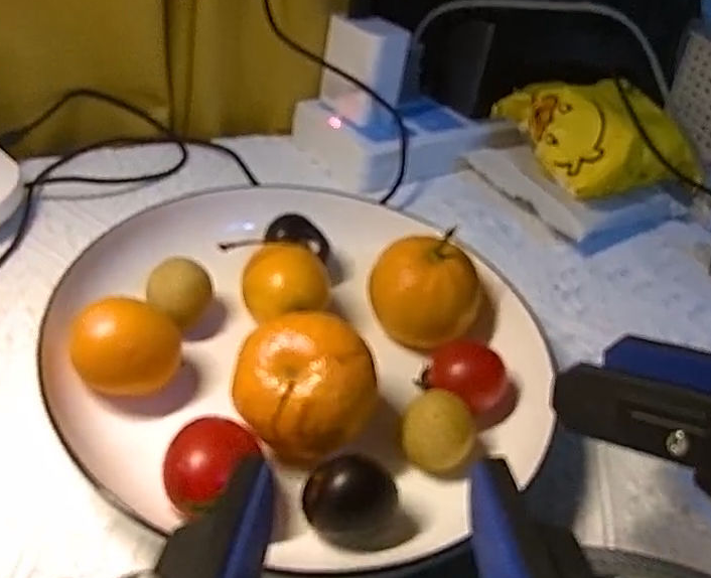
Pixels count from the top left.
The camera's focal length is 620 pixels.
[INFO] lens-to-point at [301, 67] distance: 348 mm.
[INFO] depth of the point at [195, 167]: 333 mm.
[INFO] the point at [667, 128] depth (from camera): 357 mm.
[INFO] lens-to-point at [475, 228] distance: 324 mm.
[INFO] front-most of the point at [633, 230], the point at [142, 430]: The point at [142, 430].
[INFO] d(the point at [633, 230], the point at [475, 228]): 113 mm.
